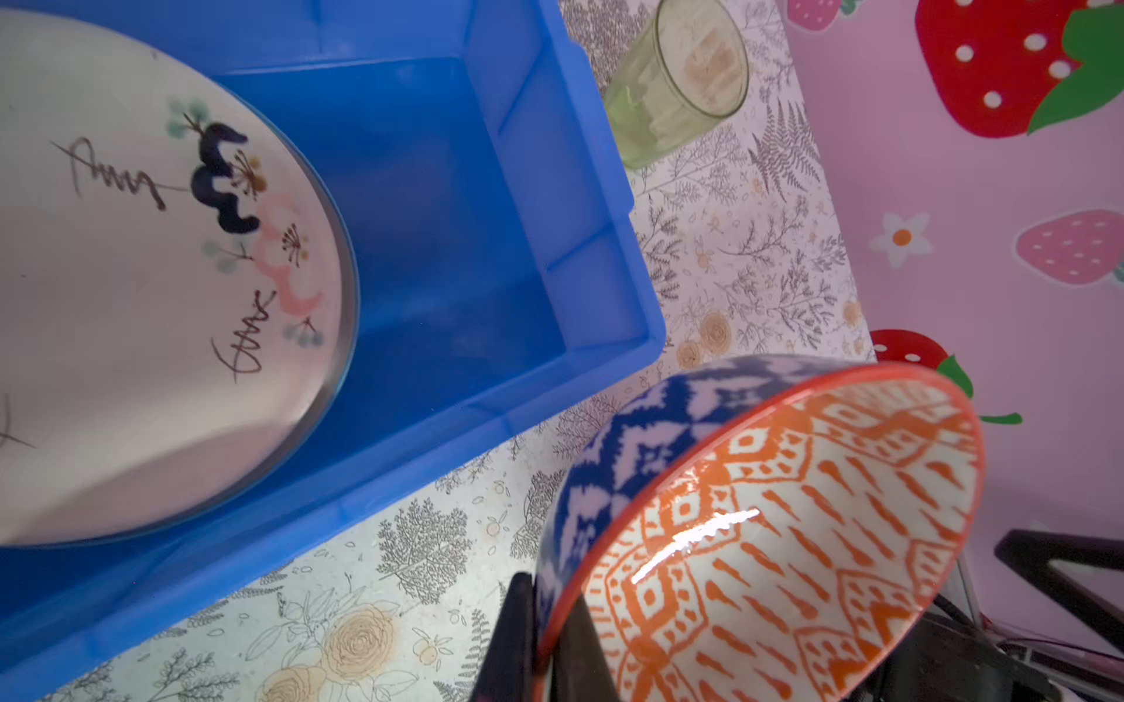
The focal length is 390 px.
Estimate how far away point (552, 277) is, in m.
0.285
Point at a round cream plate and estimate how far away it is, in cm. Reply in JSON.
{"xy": [153, 274], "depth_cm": 18.2}
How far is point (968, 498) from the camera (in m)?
0.100
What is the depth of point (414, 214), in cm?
26.1
